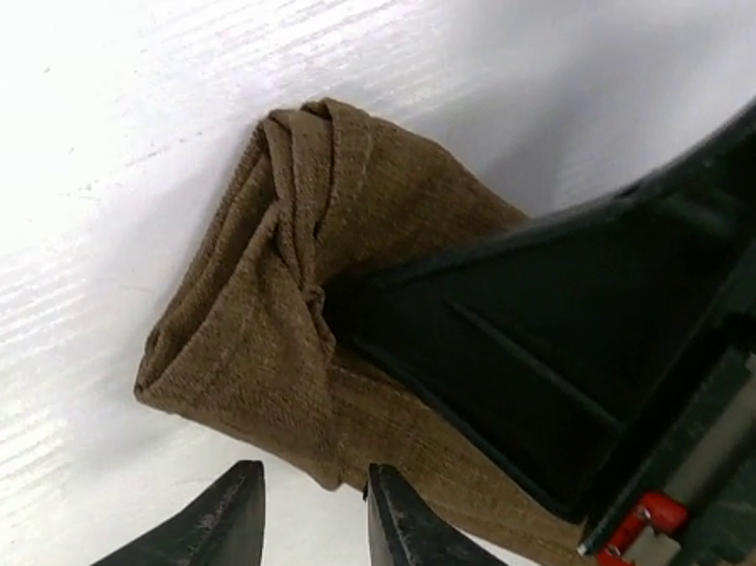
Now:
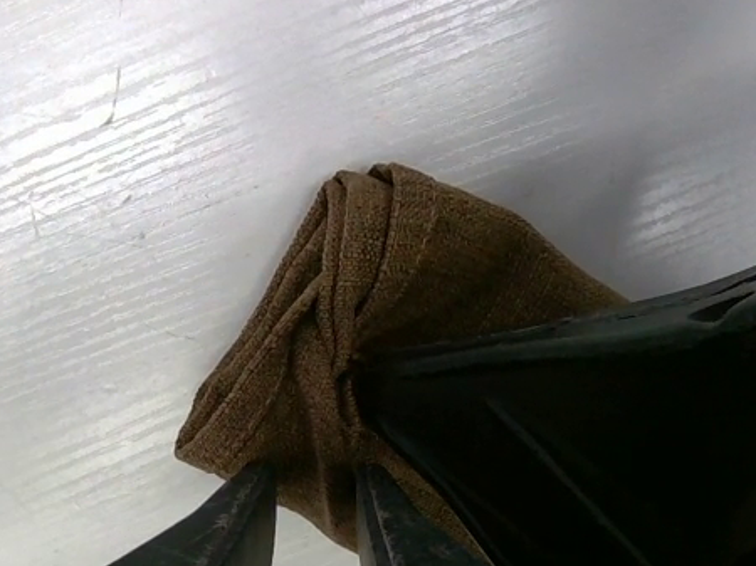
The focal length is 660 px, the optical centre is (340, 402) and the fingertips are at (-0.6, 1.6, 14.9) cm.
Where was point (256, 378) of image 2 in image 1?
[231, 304]
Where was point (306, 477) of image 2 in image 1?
[277, 411]
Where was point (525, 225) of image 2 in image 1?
[444, 152]
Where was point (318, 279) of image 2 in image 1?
[276, 206]
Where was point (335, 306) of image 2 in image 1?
[297, 231]
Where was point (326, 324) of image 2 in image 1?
[290, 251]
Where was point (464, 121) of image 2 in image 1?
[391, 66]
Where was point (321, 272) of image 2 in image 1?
[278, 200]
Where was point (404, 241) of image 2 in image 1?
[348, 167]
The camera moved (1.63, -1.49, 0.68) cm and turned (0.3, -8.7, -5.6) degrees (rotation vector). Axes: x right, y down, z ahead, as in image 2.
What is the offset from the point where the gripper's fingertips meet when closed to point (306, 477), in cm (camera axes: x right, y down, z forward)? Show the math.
Same point in image 1: (277, 411)
Lens distortion: small
Corrected for the turn = (277, 411) rotated by (-0.3, 8.7, 5.6) degrees = (377, 413)
Disparity in x = 377 - 306 = 71 px
Pixels from centre = 377 - 340 = 37 px
Depth = (focal length * move right - pixels from centre * move ahead) / disparity = (660 * 1.63 - 37 * 0.68) / 71 = (1075.8 - 25.16) / 71 = 1050.64 / 71 = 14.8 cm
Right of the camera = (x - centre x) * depth / focal length = (306 - 340) * 14.8 / 660 = -0.8 cm
Down from the camera = (y - centre y) * depth / focal length = (477 - 402) * 14.8 / 660 = 1.7 cm
From the fingertips = (right, down, depth) - fingertips = (-0.8, 1.7, 14.8) - (-0.6, 1.6, 14.9) = (-0.2, 0.1, -0.1) cm
If I closed now, would that point be between the fingertips? yes
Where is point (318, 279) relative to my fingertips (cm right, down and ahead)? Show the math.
Same point in image 1: (276, 206)
Lens distortion: small
Corrected for the turn = (276, 206) rotated by (-0.3, 8.7, 5.6) degrees = (396, 210)
Disparity in x = 396 - 318 = 78 px
Pixels from centre = 396 - 340 = 56 px
Depth = (focal length * move right - pixels from centre * move ahead) / disparity = (660 * 1.63 - 56 * 0.68) / 78 = (1075.8 - 38.08) / 78 = 1037.72 / 78 = 13.3 cm
Right of the camera = (x - centre x) * depth / focal length = (318 - 340) * 13.3 / 660 = -0.4 cm
Down from the camera = (y - centre y) * depth / focal length = (279 - 402) * 13.3 / 660 = -2.5 cm
From the fingertips = (right, down, depth) - fingertips = (-0.4, -2.5, 13.3) - (-0.6, 1.6, 14.9) = (0.2, -4.1, -1.6) cm
If I closed now, would that point be between the fingertips? no
